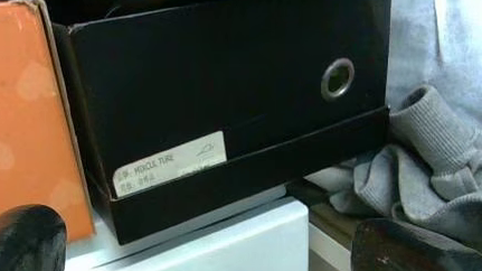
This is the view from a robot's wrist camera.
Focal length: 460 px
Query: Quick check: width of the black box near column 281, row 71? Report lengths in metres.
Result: 0.116
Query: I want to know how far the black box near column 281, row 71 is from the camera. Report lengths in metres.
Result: 0.259
